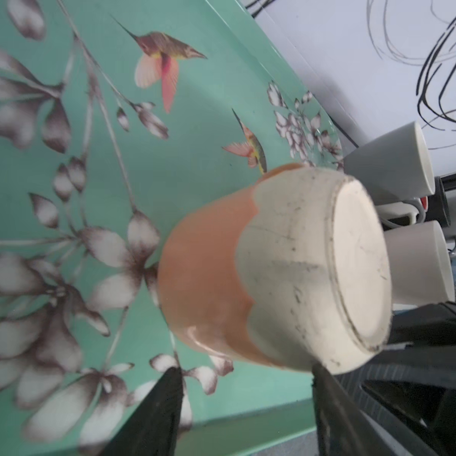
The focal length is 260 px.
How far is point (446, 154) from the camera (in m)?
0.557
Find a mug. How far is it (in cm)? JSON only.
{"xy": [274, 292], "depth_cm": 9.1}
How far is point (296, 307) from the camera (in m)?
0.088
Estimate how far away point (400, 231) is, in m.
0.275
